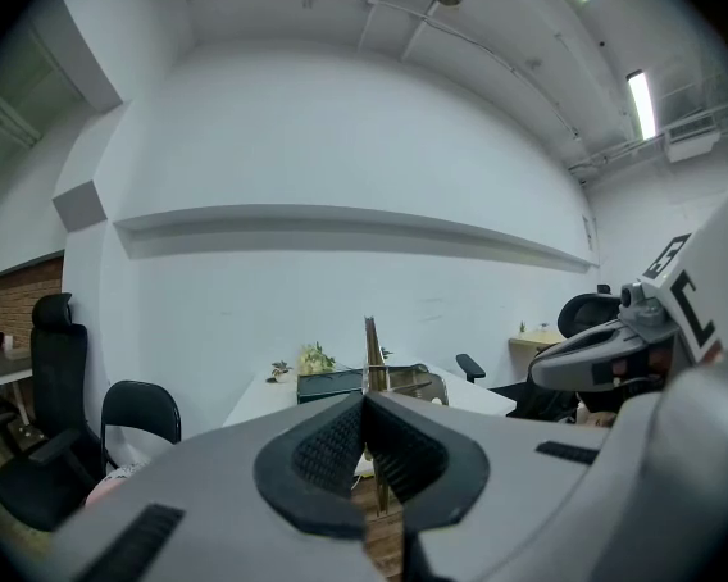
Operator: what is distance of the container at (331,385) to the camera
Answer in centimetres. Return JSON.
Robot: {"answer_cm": 53.8}
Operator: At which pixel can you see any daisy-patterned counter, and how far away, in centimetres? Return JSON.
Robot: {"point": null, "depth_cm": null}
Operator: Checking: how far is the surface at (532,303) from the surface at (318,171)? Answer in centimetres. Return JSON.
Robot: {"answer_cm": 190.2}
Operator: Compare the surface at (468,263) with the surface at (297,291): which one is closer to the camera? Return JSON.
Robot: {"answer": "surface at (297,291)"}
